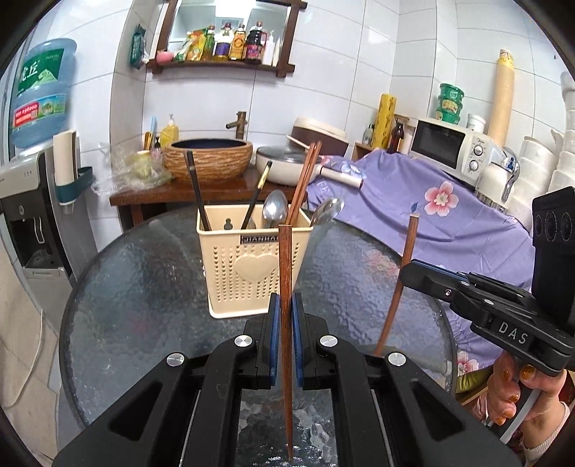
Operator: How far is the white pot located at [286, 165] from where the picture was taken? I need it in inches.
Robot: 31.6 inches
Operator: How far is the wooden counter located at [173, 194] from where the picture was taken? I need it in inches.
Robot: 27.9 inches
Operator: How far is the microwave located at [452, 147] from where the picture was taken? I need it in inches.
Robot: 28.9 inches
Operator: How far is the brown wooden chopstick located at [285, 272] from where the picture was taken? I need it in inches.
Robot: 4.5 inches
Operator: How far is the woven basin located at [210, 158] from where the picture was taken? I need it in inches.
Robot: 28.1 inches
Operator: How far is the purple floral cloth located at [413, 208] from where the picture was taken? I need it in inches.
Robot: 32.8 inches
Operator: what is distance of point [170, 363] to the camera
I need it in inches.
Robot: 2.4 inches
